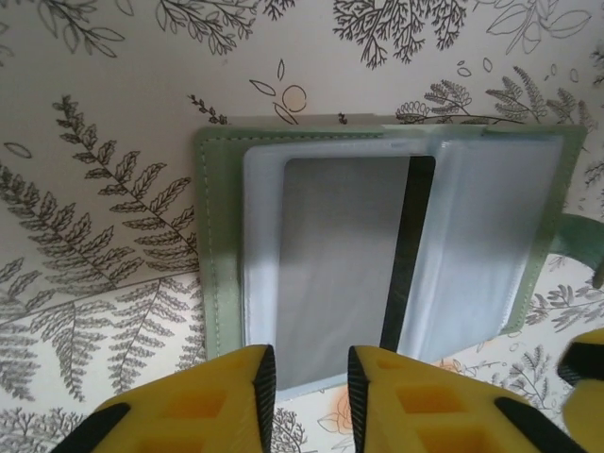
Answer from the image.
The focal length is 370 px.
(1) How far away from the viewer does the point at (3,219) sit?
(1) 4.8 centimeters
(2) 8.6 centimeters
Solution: (2)
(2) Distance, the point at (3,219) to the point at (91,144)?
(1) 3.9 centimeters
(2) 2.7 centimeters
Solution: (2)
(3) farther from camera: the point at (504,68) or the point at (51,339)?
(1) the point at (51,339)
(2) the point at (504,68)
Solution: (2)
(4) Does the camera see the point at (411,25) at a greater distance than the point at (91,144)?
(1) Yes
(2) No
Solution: (1)
